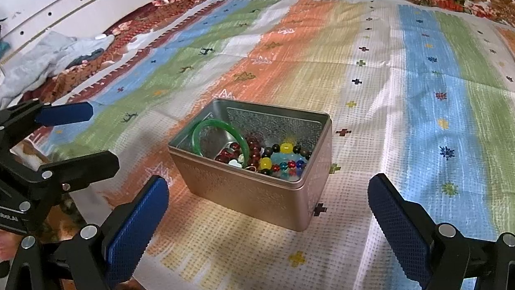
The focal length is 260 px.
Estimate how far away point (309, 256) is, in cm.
19.1
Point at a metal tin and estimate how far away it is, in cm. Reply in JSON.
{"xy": [285, 204], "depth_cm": 19.5}
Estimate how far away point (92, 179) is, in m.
0.120
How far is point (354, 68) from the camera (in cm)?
42.3
